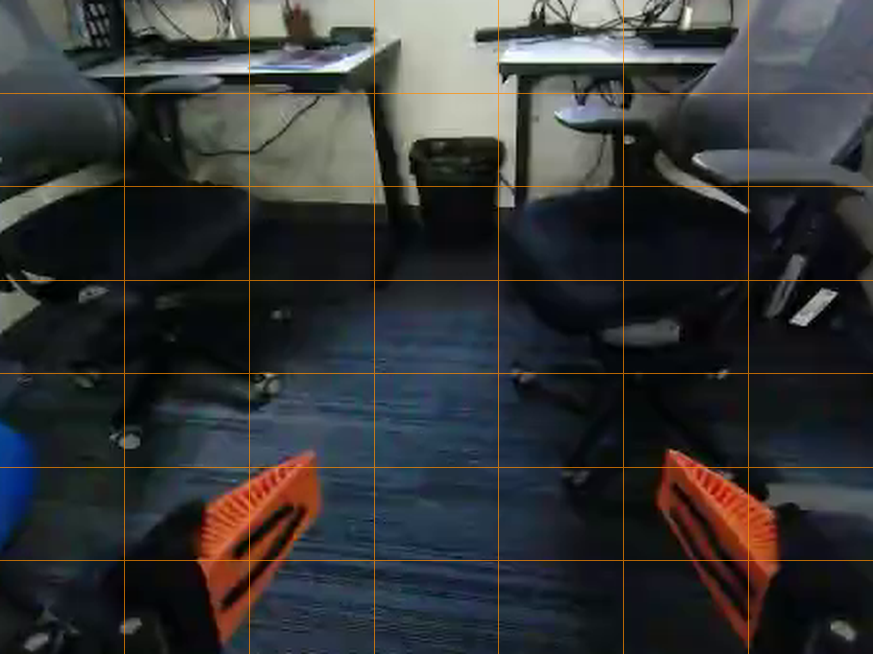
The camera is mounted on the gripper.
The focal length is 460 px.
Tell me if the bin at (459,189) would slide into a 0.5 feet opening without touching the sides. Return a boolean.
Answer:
False
